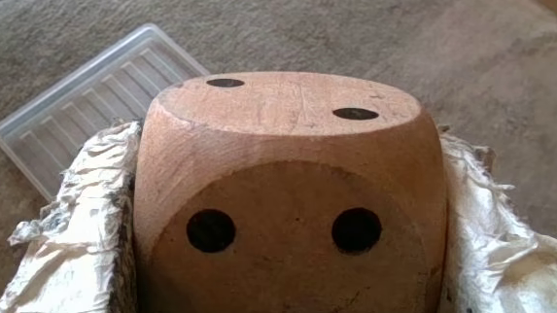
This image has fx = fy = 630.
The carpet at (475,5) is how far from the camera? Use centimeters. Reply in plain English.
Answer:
In camera coordinates, the carpet at (475,5) has a depth of 97.2cm.
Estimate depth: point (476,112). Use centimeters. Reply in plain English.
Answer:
In camera coordinates, point (476,112) has a depth of 87.3cm.
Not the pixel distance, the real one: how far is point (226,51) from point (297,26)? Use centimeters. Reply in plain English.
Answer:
The distance from point (226,51) to point (297,26) is 11.3cm.
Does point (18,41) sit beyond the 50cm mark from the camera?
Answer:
yes
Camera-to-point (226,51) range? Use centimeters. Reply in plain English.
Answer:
As far as I can tell, point (226,51) is 88.9cm from the camera.
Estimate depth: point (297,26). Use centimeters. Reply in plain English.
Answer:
Measured from the camera, point (297,26) is 92.2cm away.
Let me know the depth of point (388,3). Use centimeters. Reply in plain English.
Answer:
Looking through the camera, point (388,3) is about 96.0cm away.
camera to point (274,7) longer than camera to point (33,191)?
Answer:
yes
